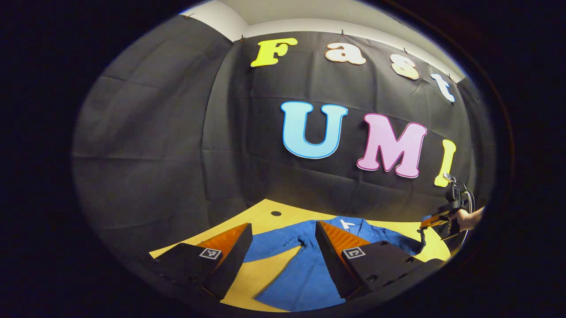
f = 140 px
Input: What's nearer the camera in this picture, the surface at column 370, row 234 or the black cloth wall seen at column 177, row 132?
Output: It's the surface at column 370, row 234.
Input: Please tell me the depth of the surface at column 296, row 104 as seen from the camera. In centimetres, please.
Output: Somewhere near 60.0 cm.
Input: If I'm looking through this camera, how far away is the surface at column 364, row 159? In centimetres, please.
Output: That's 54.2 cm.
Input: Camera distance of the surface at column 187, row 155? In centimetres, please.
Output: 59.6 cm from the camera.
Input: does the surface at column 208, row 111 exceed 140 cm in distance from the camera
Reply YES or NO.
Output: NO
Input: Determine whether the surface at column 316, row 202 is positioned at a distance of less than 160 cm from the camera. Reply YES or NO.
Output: YES
